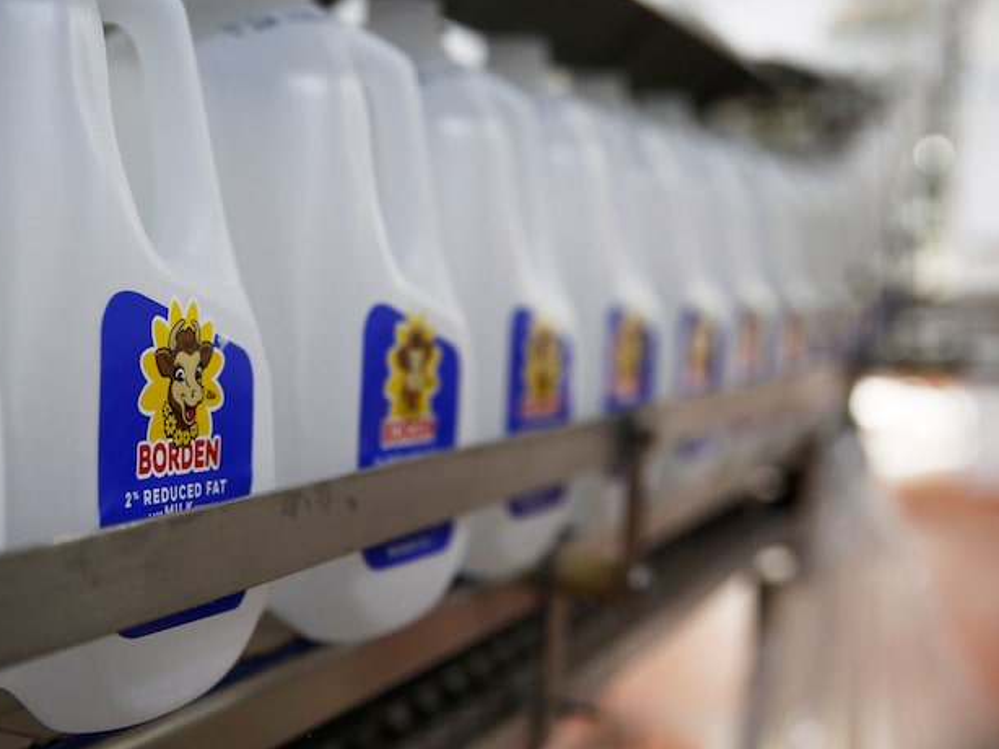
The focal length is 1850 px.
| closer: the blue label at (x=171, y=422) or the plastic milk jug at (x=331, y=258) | The blue label. |
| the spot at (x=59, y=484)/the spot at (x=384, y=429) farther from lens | The spot at (x=384, y=429). |
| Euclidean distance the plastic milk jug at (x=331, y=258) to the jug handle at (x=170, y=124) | 3 inches. |
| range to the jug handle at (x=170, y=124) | 22 inches. |
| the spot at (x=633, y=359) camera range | 34 inches. |
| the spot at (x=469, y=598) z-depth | 30 inches. |
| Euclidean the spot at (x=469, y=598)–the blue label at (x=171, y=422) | 10 inches. |
